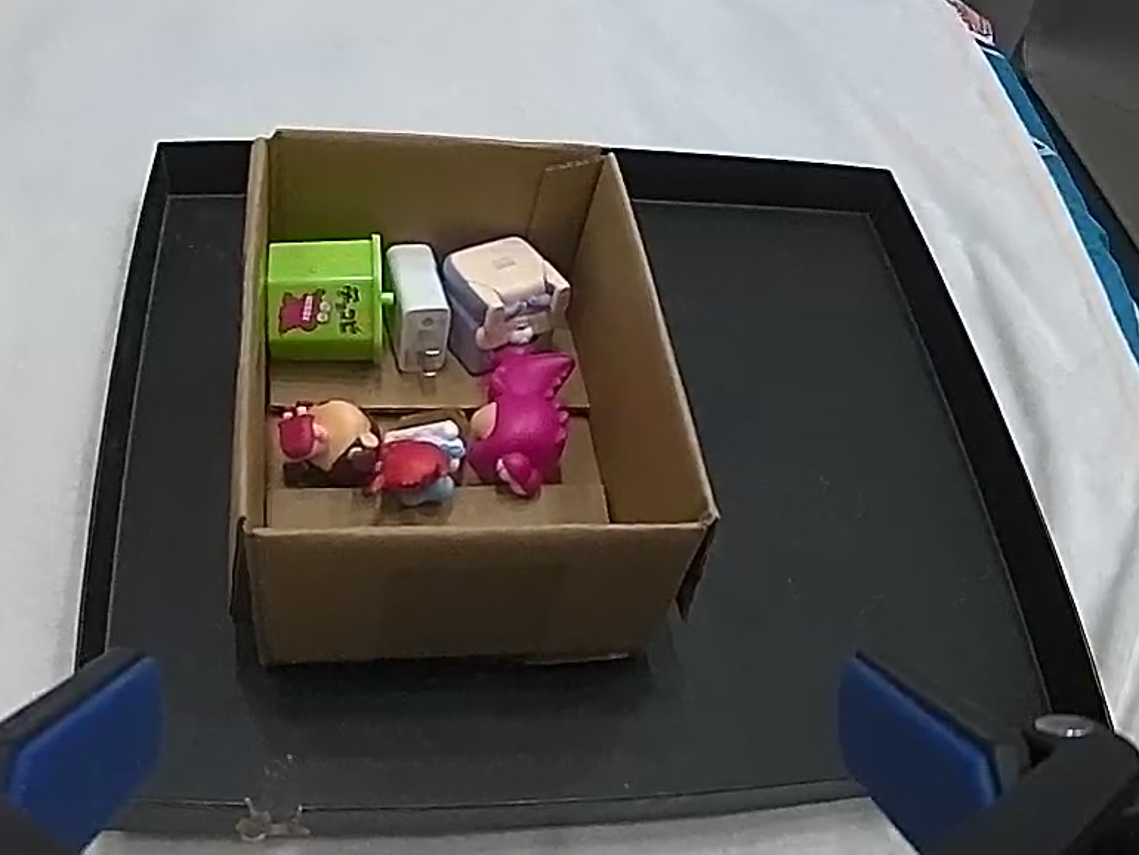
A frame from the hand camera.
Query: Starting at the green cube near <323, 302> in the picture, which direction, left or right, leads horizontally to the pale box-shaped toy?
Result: right
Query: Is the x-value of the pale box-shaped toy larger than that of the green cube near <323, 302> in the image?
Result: yes
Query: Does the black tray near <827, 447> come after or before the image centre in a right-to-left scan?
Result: before
